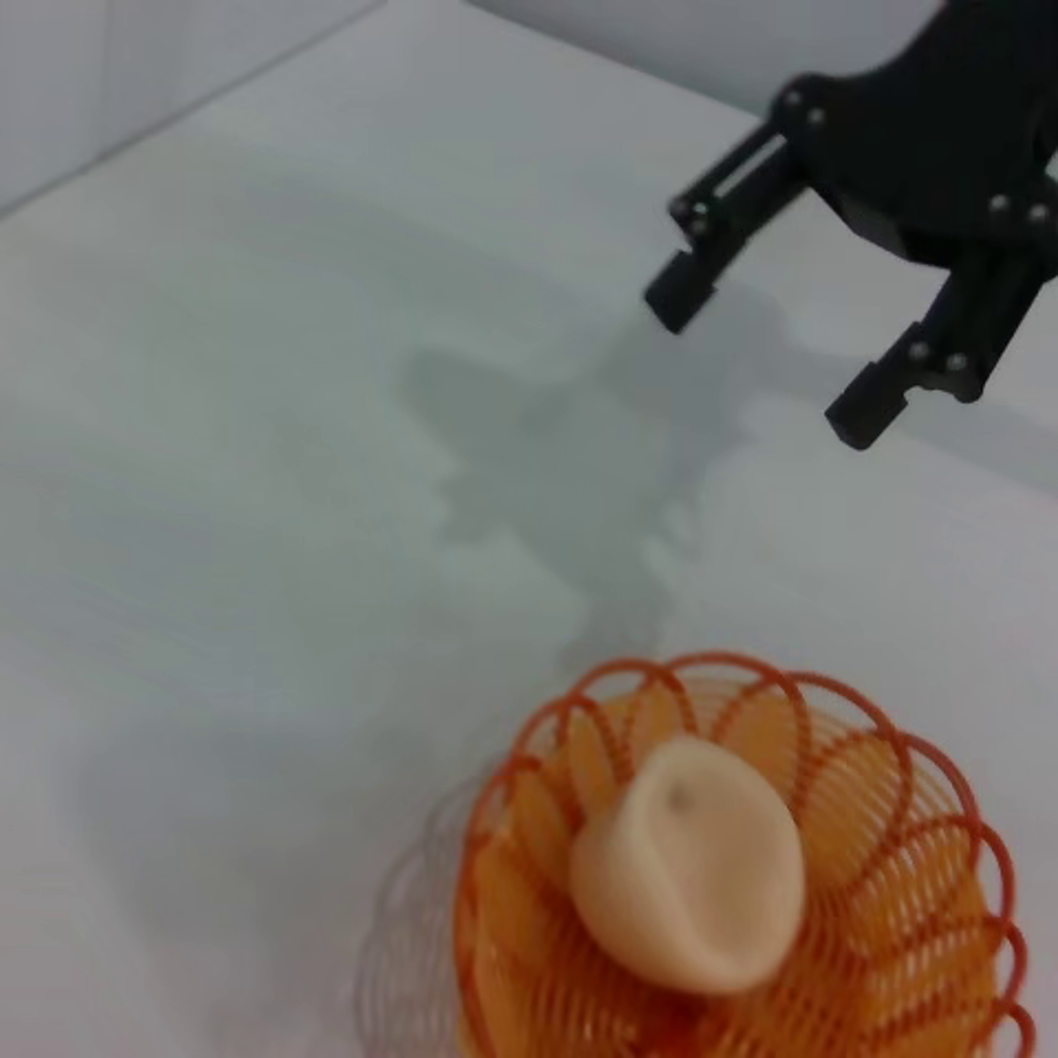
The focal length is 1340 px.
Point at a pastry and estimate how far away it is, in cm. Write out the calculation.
Location: (688, 867)
Edges: (621, 964), (776, 792)
Apparent size = √((776 - 621)² + (964 - 792)²) = 232 px
Real size ≈ 6.0 cm
Depth = focal length · real size / apparent size = 1340 · 6.0 / 232 = 34.7 cm
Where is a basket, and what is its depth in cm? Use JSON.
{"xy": [948, 838], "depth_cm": 36.2}
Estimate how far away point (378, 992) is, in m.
0.344
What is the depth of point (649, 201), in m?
0.732
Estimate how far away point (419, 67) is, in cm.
81.1
